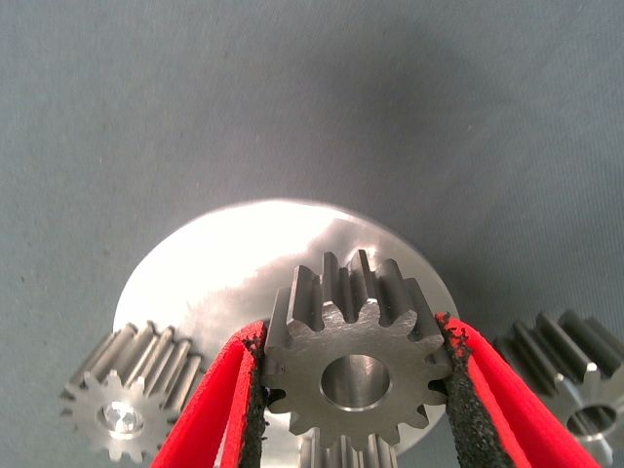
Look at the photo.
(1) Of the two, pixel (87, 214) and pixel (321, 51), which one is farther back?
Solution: Pixel (87, 214), it's more distant.
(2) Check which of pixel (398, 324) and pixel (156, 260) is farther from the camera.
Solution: Pixel (156, 260) lies farther out.
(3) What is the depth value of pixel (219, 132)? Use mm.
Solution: I'd estimate 120 mm.
